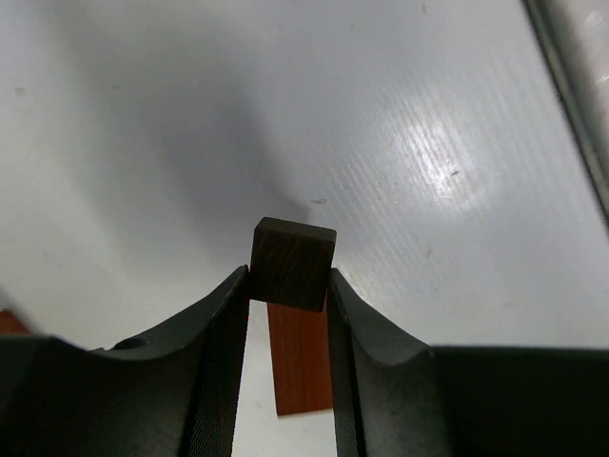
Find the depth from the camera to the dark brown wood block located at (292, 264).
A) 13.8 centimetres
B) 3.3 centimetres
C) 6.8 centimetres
A
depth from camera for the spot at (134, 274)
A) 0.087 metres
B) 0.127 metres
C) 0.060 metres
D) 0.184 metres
D
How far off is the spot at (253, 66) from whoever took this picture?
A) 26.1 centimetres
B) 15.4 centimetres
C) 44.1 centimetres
B
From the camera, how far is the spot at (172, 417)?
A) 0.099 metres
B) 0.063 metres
B
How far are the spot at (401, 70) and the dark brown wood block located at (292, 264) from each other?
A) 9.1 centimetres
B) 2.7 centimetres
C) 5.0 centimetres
A
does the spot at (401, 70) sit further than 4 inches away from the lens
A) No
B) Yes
B
